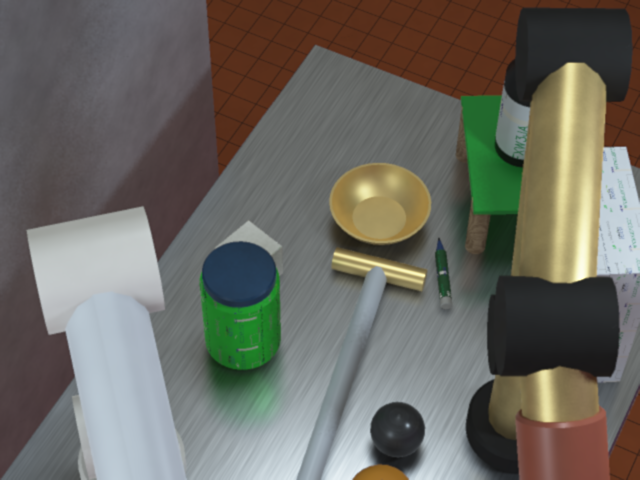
Determine whether the bowl at [380, 203] is positioned at a distance of less than 80 centimetres from the camera. Write 1 for yes and 0 for no.
0
Estimate the camera's range to the surface at [578, 197]. Round it. Don't use digits.
One hundred nineteen centimetres
What's the depth of the marker at [443, 276] in this frame? Round it. Don't use digits.
One hundred seventy-three centimetres
The surface at [227, 296] vs the surface at [480, 85], which is nearer the lens?
The surface at [227, 296]
How far is the hammer at [353, 346] from me, looking through this camera? Round it. Don't use digits.
One hundred sixty-six centimetres
the surface at [582, 61] vs the ball at [397, 429], which is further away
The ball at [397, 429]
